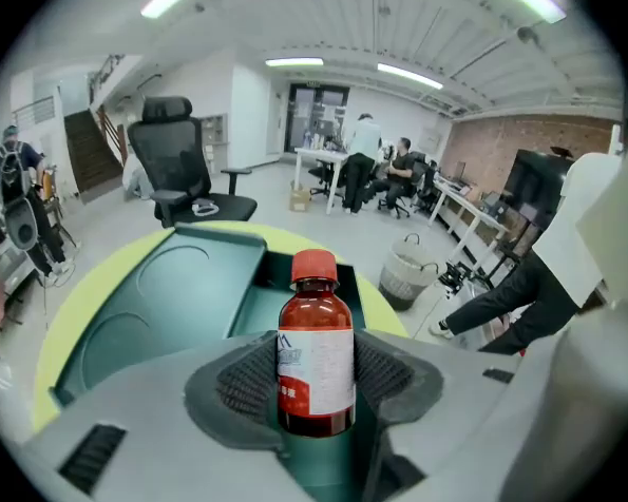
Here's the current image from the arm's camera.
Is the small bottle at <317, 339> more than 0.046 m from where the picture was taken? (yes/no)
Not visible? Then just say 'NOT_FOUND'.
Answer: Yes
